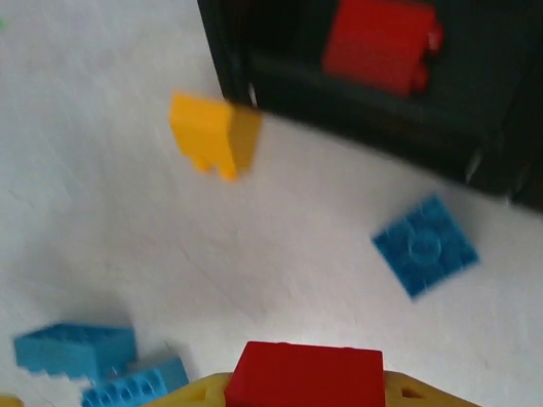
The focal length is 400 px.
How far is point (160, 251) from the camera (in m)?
0.232
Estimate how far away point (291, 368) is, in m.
0.076
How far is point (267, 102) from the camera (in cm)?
16.8
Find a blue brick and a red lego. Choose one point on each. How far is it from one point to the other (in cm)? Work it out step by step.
Blue brick: pixel (425, 248), depth ≈ 17.0 cm
Red lego: pixel (307, 405), depth ≈ 6.9 cm
Gap across the image ≈ 5.8 cm
Depth gap = 17.0 − 6.9 = 10.1 cm
Straight-line distance = √(gap across the image² + depth gap²) = √(5.8² + 10.1²) = 11.6 cm
